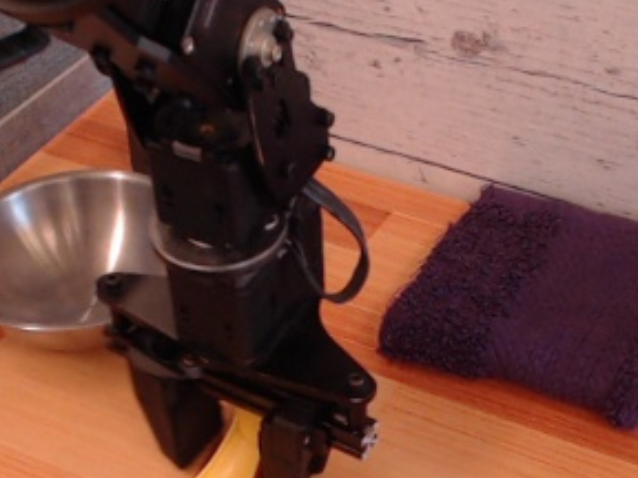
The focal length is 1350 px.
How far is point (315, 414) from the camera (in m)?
0.43
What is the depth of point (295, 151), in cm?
37.5
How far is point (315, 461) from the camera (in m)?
0.47
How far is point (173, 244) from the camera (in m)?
0.39
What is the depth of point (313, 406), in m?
0.42
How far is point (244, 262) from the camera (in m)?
0.38
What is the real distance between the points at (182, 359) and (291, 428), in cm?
5.0
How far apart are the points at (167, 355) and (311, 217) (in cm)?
7.1
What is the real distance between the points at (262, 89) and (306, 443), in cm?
12.6
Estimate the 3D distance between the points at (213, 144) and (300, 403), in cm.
9.3
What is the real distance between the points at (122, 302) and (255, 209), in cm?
7.7
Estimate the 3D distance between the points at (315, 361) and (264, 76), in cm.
10.4
